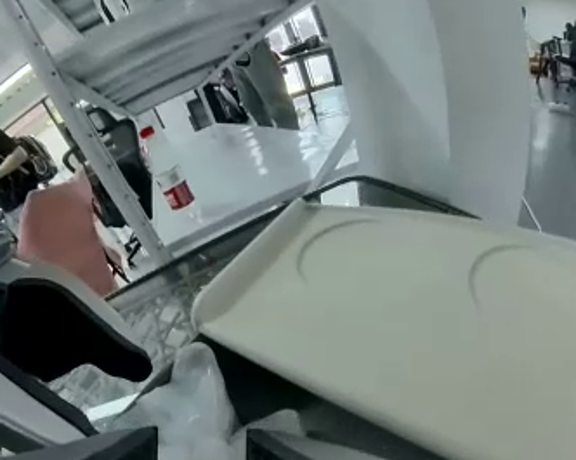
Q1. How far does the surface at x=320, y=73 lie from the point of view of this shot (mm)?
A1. ~3697 millimetres.

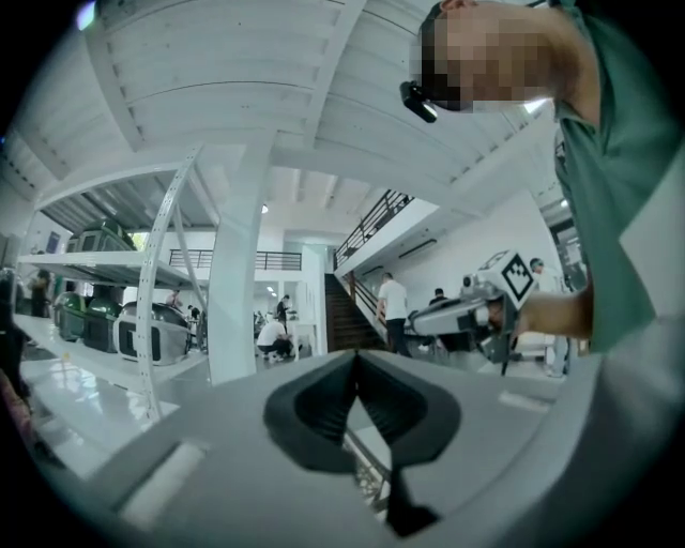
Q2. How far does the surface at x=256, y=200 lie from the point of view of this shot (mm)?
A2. ~969 millimetres.

